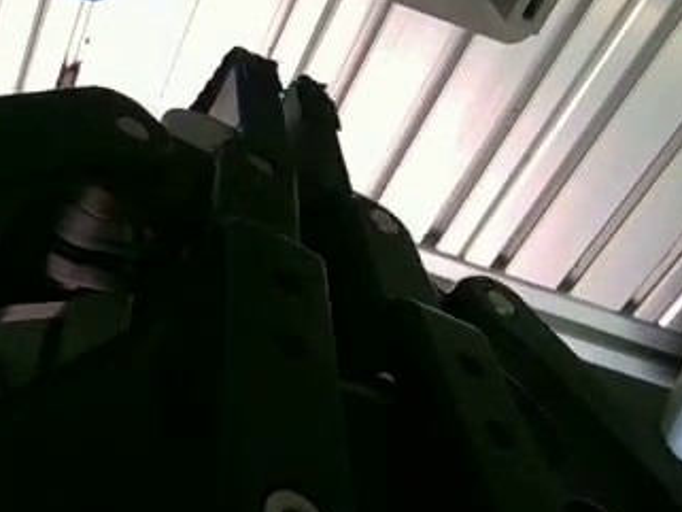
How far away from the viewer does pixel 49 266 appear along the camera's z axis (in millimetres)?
103

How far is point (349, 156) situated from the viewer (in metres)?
0.414

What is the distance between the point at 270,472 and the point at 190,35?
0.326 m

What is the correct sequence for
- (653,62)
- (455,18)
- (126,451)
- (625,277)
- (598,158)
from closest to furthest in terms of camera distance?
(126,451)
(455,18)
(653,62)
(598,158)
(625,277)

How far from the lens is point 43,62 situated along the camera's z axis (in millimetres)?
368

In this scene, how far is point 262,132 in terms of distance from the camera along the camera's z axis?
129mm

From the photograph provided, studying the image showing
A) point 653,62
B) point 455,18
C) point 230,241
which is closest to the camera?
point 230,241

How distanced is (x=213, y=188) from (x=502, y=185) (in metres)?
0.337

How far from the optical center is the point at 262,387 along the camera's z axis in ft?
0.254

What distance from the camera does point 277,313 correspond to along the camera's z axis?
0.088 meters

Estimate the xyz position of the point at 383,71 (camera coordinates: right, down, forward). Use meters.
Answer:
(0.019, -0.085, 0.388)

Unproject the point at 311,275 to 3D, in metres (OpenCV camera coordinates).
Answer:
(-0.004, 0.002, 0.098)

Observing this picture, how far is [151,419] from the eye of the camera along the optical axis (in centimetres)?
7.7

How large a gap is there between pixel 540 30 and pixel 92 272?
31.9cm

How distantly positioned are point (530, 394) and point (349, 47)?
0.287 meters

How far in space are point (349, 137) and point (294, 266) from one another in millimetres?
316

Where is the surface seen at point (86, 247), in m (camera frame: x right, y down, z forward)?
(-0.033, -0.001, 0.105)

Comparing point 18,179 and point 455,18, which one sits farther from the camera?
point 455,18

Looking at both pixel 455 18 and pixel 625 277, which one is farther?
pixel 625 277

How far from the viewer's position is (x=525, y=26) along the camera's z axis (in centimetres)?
34.8

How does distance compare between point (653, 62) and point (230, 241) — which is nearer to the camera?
point (230, 241)

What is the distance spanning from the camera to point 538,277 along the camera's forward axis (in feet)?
1.537

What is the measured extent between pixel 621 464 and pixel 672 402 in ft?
1.381
